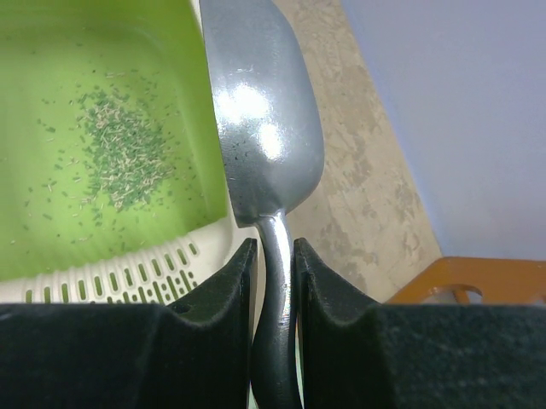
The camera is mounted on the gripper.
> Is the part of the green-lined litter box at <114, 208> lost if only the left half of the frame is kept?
no
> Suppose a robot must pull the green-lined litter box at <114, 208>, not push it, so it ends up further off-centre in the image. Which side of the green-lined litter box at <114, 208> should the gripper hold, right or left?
left
